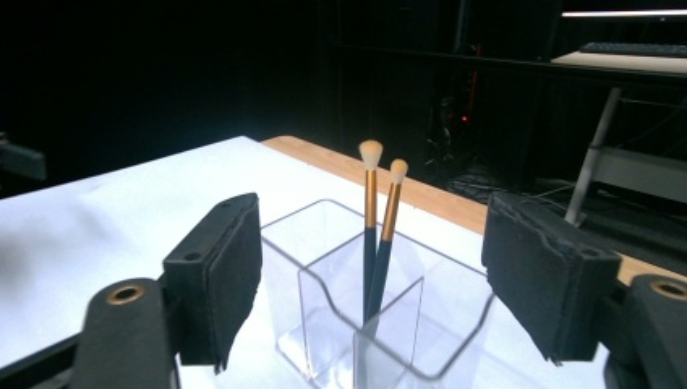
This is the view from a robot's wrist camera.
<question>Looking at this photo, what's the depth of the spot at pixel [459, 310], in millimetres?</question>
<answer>That's 196 millimetres.</answer>
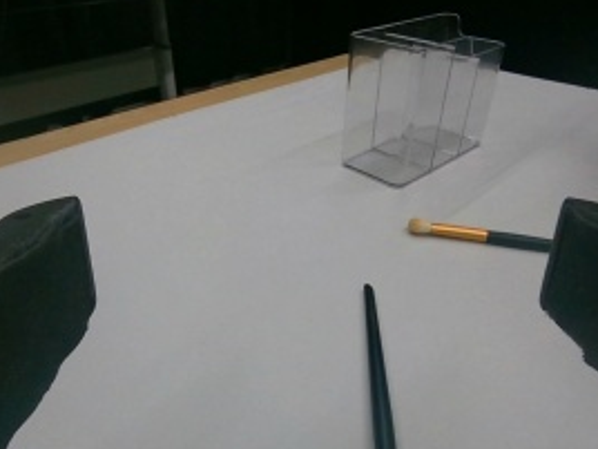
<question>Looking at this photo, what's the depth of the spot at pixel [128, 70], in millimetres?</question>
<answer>That's 1685 millimetres.</answer>
